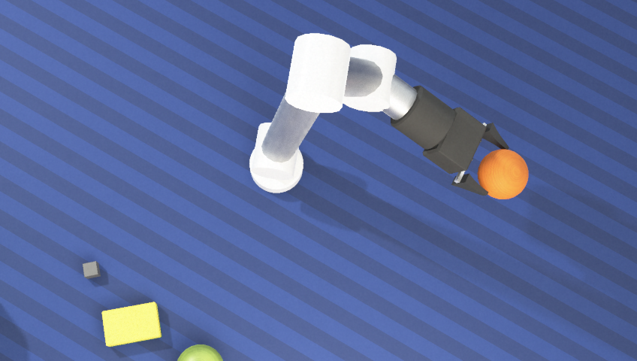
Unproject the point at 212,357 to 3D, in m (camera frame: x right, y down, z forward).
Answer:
(-0.172, 0.287, 1.448)

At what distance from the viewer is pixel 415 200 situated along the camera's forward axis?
5.222 ft

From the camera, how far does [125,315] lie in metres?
1.496

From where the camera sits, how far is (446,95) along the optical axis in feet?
5.390

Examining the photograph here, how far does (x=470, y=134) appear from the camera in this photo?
53.77 inches

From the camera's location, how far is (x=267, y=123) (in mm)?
1476

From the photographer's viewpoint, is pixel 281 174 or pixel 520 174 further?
pixel 281 174

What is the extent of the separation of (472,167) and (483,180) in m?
0.224

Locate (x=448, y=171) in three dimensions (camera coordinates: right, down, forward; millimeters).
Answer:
(203, -13, 1389)

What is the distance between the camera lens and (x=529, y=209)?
1.596 metres

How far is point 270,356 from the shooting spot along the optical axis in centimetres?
151.5

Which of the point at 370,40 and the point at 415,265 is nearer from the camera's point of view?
the point at 415,265

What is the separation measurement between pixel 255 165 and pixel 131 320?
0.334 meters

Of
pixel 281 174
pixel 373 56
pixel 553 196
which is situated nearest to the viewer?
pixel 373 56

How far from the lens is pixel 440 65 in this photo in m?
1.657

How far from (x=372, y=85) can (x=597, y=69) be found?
606 millimetres

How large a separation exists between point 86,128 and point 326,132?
43.0 centimetres
